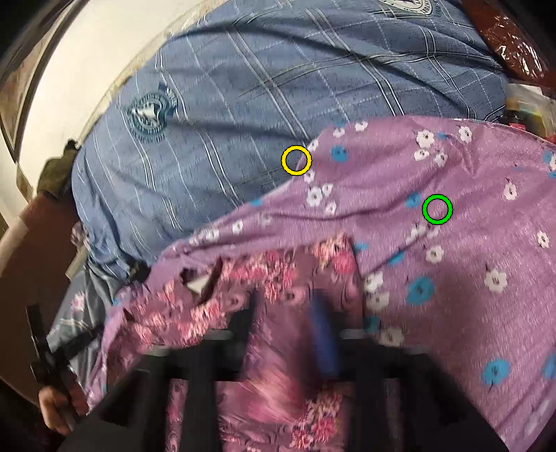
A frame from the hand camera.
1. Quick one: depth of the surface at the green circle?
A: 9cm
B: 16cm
B
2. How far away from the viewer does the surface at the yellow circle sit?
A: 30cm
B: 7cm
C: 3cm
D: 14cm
A
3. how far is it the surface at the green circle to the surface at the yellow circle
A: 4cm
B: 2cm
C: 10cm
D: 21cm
D
